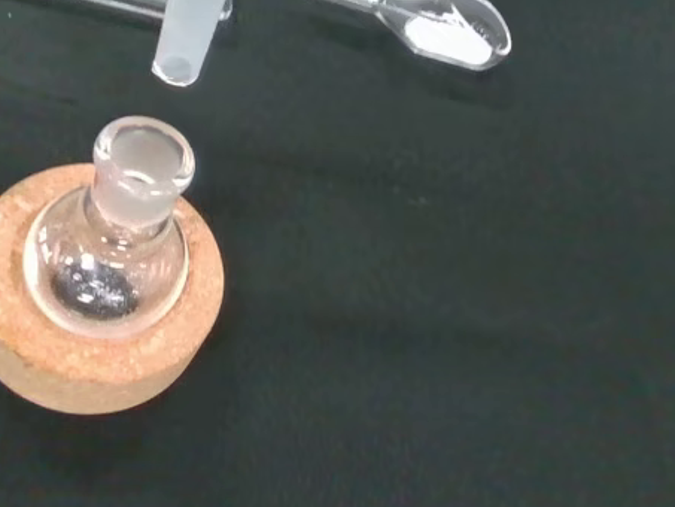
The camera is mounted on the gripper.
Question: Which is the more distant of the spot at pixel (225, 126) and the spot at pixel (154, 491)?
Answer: spot at pixel (225, 126)

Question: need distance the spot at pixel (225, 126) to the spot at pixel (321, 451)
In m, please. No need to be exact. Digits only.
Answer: 0.14

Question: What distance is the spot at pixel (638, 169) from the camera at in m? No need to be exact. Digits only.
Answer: 0.46

